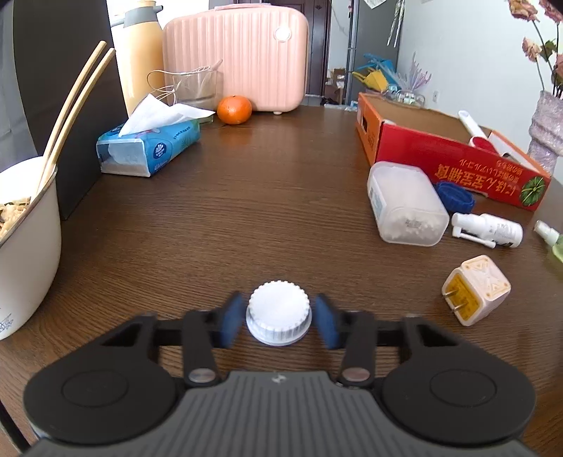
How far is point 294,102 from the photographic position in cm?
49.3

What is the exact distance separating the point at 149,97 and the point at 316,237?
24.6 centimetres

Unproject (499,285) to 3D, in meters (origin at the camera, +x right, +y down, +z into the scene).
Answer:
(0.162, 0.038, 0.141)

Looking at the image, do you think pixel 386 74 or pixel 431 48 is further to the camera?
pixel 386 74

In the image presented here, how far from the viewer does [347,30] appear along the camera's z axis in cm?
334.0

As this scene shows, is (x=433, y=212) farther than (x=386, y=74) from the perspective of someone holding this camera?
No

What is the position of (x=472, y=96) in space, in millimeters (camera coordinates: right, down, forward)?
(1086, -780, 1032)

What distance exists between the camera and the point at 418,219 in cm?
20.5

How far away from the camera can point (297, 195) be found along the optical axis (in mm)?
277

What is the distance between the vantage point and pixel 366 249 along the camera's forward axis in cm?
21.5

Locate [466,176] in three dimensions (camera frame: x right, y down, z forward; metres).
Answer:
(0.257, -0.080, 0.290)

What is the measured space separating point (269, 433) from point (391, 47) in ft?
10.793

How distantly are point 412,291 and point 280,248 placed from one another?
11.2 cm

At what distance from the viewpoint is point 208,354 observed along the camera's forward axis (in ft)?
0.227

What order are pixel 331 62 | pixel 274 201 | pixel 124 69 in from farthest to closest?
1. pixel 331 62
2. pixel 124 69
3. pixel 274 201

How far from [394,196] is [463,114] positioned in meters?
0.417

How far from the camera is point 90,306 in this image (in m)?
0.158

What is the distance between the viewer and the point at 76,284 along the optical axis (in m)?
0.171

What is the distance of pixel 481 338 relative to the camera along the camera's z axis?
0.144 m

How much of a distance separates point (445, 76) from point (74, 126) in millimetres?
2016

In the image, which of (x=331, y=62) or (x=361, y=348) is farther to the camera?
(x=331, y=62)

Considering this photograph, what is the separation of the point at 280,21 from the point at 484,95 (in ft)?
4.094

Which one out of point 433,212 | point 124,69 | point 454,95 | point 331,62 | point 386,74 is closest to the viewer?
point 433,212
